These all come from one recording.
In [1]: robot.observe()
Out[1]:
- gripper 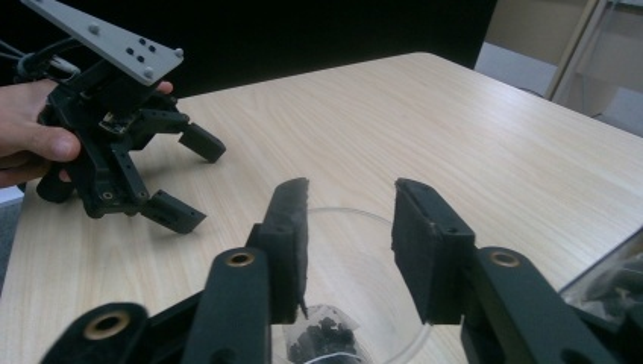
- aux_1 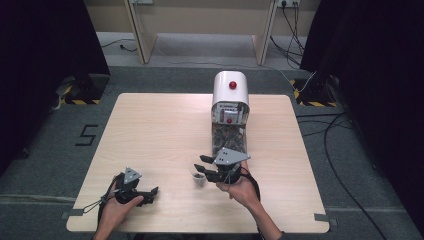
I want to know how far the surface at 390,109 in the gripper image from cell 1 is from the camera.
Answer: Approx. 41.4 cm.
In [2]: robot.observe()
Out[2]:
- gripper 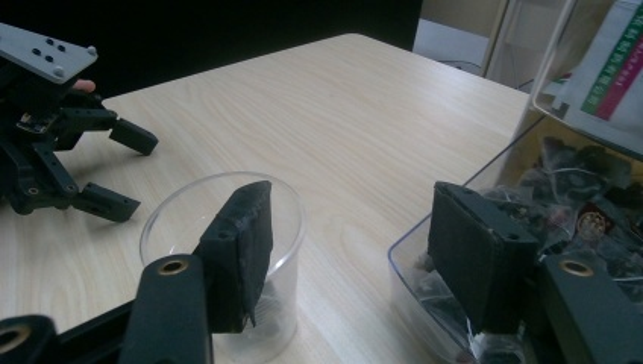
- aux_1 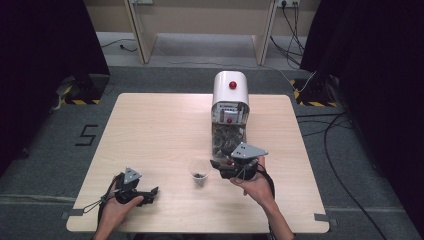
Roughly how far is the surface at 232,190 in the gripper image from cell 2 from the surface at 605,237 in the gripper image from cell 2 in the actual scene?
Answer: Approx. 19.9 cm.
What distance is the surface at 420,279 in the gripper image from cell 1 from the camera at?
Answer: Approx. 8.3 cm.
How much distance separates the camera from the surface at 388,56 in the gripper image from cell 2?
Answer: Approx. 52.6 cm.
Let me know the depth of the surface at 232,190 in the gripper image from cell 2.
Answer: Approx. 17.0 cm.
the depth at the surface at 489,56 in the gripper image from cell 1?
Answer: Approx. 197.7 cm.
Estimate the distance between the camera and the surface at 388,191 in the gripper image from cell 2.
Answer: Approx. 29.3 cm.
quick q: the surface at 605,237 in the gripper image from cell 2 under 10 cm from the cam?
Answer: Nope.
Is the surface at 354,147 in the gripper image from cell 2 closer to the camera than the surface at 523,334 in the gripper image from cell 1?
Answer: Nope.
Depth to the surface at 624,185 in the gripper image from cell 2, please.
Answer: Approx. 19.1 cm.
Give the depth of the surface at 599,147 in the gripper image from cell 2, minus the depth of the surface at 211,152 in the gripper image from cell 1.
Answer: -12.8 cm.
